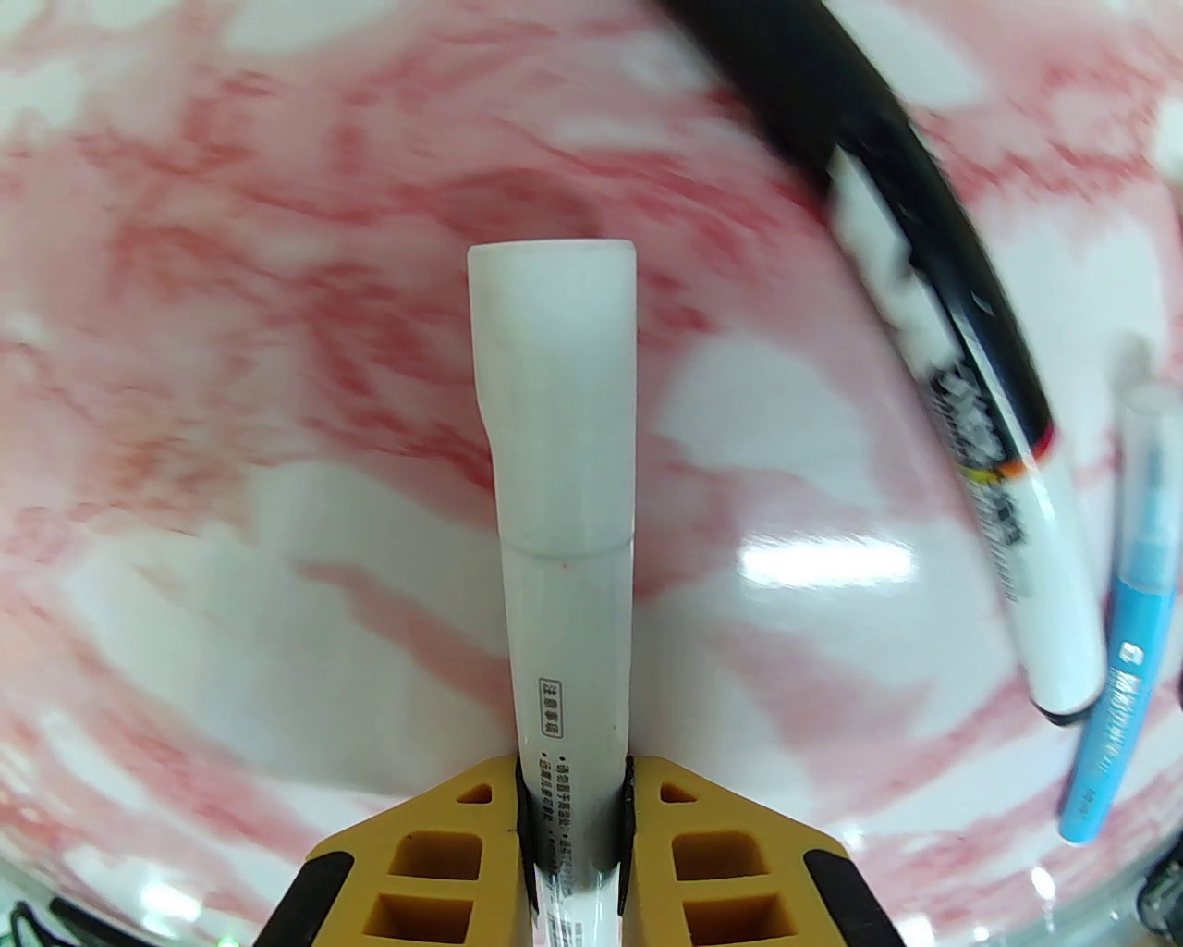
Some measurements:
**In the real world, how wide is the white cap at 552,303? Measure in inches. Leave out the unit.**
0.6

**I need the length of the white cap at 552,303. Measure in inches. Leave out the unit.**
1.2

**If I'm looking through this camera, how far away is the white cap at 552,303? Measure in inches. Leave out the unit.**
2.2

